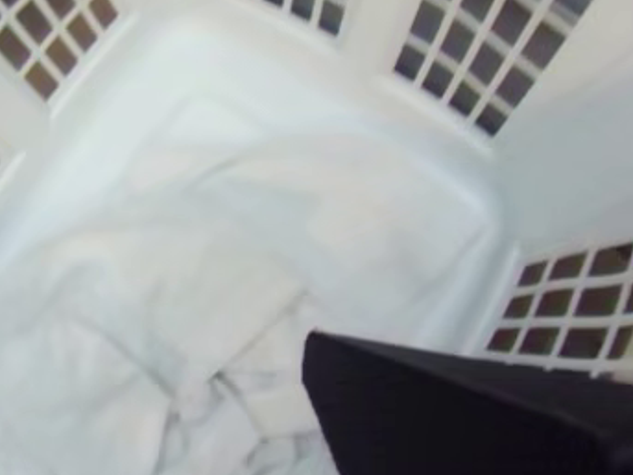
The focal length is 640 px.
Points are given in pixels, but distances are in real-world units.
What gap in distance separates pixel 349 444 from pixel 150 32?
14.91 inches

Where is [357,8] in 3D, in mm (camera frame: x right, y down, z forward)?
(30, -134, 365)

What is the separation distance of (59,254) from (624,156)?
330 mm

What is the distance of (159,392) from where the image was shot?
32.8 centimetres

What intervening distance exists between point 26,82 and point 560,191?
0.331 meters

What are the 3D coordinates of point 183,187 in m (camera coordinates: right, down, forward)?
(-0.082, -0.031, 0.389)

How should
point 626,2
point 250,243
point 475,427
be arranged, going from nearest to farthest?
point 475,427, point 626,2, point 250,243

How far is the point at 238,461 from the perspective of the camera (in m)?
0.331

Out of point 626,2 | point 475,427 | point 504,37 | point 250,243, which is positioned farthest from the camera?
point 250,243

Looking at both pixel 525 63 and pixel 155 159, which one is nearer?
pixel 525 63

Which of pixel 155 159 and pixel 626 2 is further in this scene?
pixel 155 159

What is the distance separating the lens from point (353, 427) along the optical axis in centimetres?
10.0

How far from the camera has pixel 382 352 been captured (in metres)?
0.094

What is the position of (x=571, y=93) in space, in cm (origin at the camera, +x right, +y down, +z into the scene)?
(14.1, -7.1, 31.8)

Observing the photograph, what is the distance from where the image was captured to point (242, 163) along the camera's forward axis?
0.398m

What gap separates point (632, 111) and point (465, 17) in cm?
10.4

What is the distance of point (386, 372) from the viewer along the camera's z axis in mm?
91

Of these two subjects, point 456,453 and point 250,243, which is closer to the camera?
point 456,453

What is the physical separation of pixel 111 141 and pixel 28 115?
0.060 meters

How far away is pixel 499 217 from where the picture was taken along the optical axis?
0.413 m

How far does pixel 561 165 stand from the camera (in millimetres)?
353

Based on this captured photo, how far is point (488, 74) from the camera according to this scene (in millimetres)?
352

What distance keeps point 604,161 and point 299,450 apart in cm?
22.7
